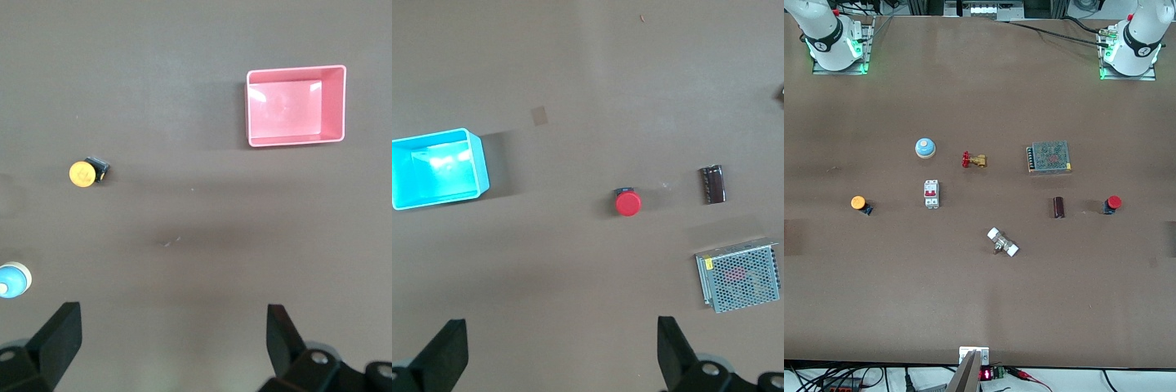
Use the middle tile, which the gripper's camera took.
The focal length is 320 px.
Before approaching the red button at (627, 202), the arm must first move 7.6 centimeters to the right and 3.4 centimeters up.
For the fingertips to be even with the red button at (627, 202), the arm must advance 33.1 centimeters.
